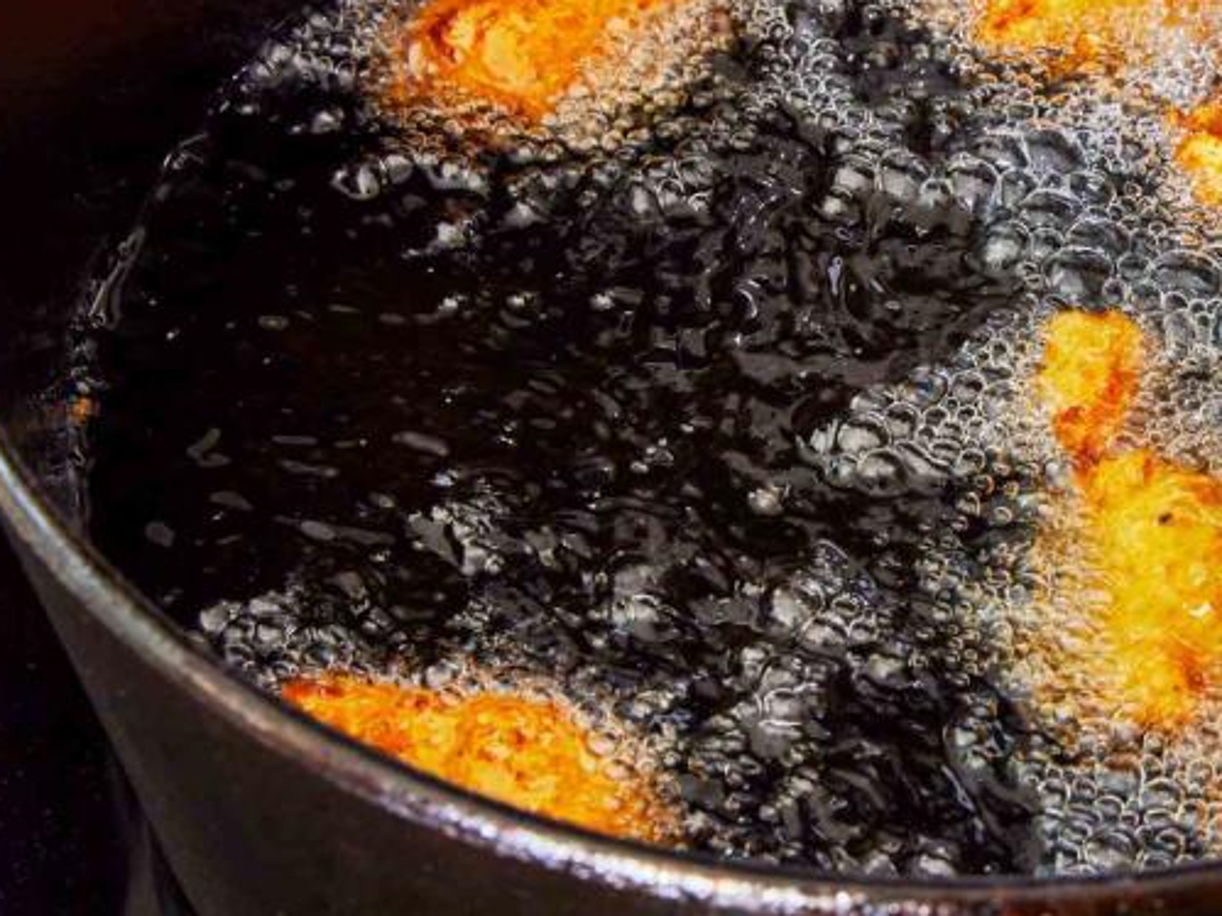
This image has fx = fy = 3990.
Depth of the fried batter piece at [1144, 532] from the viewer?

56.4 cm

How far would I have to move to get from the cast iron pot rim at [824, 890] to the fried batter piece at [1144, 532] in a straight line?

12.6 cm

From this vantage point, how far off is the cast iron pot rim?

45.0 cm

